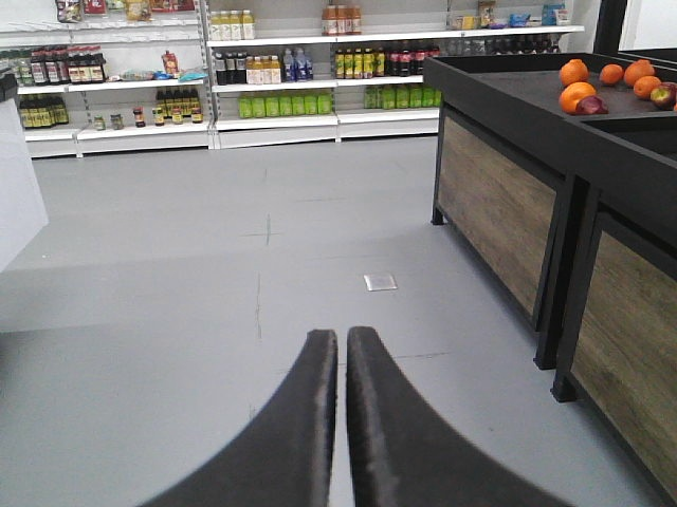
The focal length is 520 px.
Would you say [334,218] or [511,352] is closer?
[511,352]

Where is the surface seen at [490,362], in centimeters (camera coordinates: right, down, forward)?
(46.4, 38.3, 159.7)

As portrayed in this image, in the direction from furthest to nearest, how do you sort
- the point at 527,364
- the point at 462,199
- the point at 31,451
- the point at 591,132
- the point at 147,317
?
1. the point at 462,199
2. the point at 147,317
3. the point at 527,364
4. the point at 31,451
5. the point at 591,132

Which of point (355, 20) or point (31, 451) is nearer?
point (31, 451)

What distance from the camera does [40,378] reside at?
1.605 metres

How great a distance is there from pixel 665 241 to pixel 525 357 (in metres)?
0.710

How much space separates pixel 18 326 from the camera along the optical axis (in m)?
1.861

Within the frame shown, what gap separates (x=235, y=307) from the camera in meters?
1.928

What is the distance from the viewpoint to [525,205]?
62.34 inches

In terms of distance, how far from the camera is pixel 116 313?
6.300 ft

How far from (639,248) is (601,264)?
140mm

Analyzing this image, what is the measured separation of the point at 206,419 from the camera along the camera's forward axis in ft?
4.690

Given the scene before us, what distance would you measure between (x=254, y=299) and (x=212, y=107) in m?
2.525

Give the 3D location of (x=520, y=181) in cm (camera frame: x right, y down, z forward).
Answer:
(55.6, -17.0, 159.3)

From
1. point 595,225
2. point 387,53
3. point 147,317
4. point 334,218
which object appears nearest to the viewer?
point 595,225

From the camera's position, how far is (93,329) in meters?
1.834

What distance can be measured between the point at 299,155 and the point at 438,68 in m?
1.727

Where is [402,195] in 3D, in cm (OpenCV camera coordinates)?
(36.5, -23.1, 293.4)

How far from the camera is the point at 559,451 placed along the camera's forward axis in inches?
50.61

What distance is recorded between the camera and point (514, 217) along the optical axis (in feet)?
5.439

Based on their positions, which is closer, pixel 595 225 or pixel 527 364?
pixel 595 225

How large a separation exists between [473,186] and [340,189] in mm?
1175

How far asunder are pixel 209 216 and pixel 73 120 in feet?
6.659
